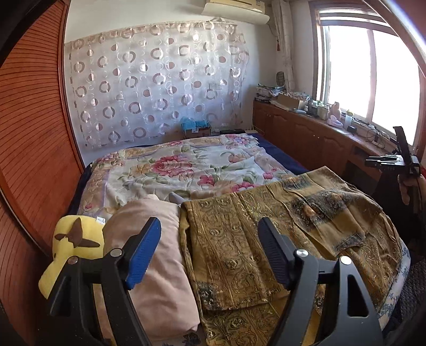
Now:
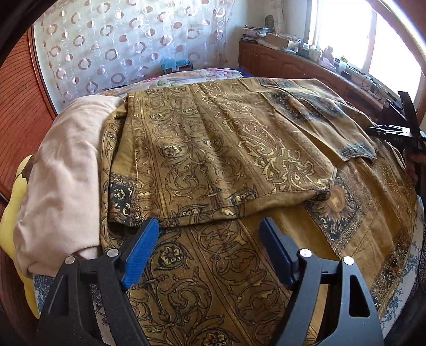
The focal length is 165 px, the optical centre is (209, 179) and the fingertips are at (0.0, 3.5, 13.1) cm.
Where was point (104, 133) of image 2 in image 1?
[185, 252]
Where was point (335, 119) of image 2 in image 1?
[336, 215]
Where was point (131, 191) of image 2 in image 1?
[212, 292]
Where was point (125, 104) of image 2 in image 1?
[186, 217]
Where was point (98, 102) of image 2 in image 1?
[164, 213]
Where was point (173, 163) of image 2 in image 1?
[234, 273]
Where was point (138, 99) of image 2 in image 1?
[196, 213]
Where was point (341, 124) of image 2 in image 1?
[340, 217]
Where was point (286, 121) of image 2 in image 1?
[301, 232]
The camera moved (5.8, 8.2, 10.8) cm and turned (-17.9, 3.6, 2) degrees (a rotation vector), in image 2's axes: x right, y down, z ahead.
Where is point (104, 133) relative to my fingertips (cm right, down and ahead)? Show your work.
Same point in image 1: (185, 252)
Lens distortion: too large to triangulate
Depth ≈ 14.0 cm
Right of the camera ≈ -10.7 cm
Down from the camera ≈ -4.7 cm
Offset = (right, down, depth) - fingertips = (-10.7, -4.7, 14.0) - (0.0, 3.5, 13.1) = (-10.7, -8.2, 0.9) cm
Between the fingers? no
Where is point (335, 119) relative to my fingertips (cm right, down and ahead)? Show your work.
Same point in image 1: (336, 215)
Lens distortion: too large to triangulate
Depth ≈ 20.2 cm
Right of the camera ≈ 21.2 cm
Down from the camera ≈ -10.0 cm
Offset = (right, down, depth) - fingertips = (21.2, -10.0, 20.2) - (0.0, 3.5, 13.1) = (21.2, -13.5, 7.1) cm
Between the fingers? no
